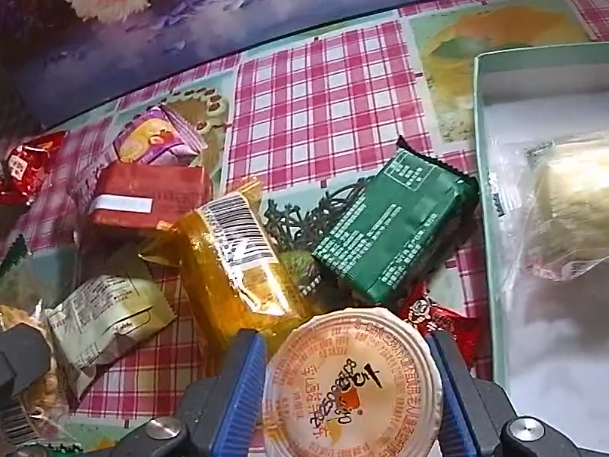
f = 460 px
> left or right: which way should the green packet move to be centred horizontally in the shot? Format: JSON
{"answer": "left"}
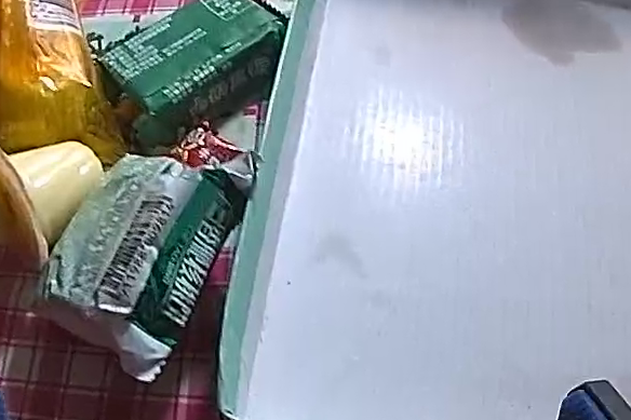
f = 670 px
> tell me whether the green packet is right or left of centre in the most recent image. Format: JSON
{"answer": "left"}
